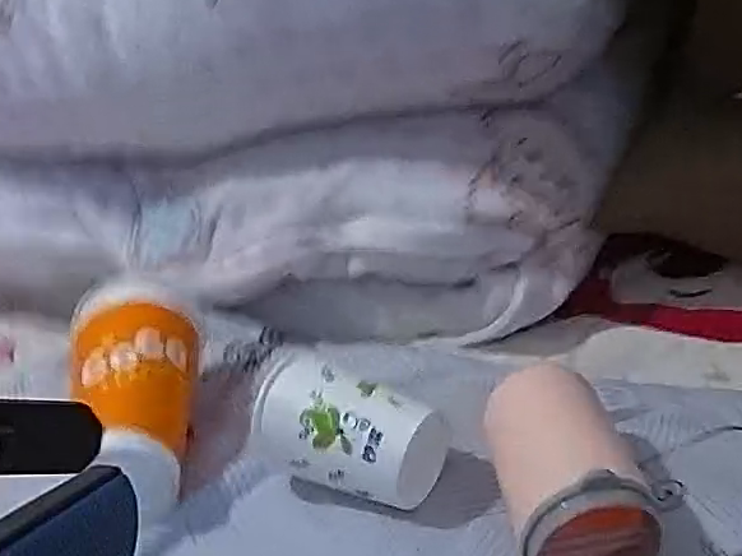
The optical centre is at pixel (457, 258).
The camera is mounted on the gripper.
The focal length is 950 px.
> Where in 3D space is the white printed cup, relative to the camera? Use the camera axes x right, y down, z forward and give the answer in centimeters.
[-4.4, 8.4, 44.8]
